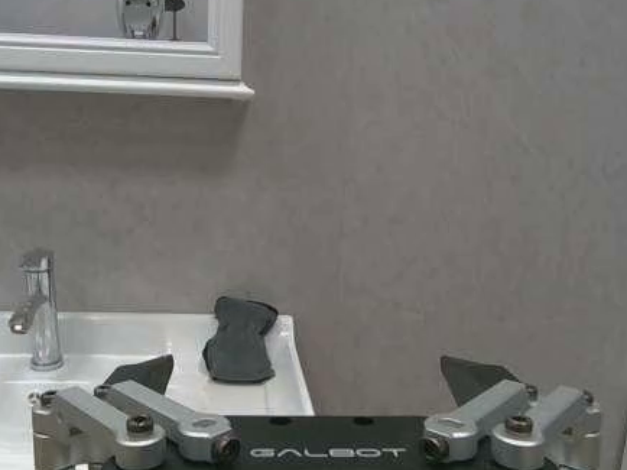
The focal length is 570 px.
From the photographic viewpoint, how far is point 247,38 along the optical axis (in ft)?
2.883

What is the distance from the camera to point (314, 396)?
1.031 meters

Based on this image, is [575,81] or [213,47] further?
[575,81]

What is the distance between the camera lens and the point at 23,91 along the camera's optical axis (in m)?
0.850

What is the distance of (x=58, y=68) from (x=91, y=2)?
0.371ft

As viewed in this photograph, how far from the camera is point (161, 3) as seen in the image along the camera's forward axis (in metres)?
0.799

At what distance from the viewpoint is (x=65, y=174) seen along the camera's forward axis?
887mm

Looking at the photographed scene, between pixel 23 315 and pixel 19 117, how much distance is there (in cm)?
32.1

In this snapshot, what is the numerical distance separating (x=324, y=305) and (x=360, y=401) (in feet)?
0.655

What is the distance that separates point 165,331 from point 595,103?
0.824 metres

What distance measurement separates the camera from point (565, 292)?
1.050 m

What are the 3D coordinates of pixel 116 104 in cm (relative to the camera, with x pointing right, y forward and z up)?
(-31.3, 87.6, 20.7)

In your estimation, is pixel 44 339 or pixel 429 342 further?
pixel 429 342

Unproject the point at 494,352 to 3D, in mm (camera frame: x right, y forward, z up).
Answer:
(335, 1060, -217)

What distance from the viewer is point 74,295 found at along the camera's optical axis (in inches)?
36.69

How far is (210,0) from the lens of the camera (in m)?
0.770

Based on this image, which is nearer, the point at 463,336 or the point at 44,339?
the point at 44,339

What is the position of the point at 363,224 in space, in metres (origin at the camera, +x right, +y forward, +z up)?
(0.085, 0.977, 0.018)

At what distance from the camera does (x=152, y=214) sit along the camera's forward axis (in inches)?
36.34

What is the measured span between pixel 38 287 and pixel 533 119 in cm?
84.6

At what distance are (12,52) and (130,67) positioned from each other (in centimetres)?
15.9
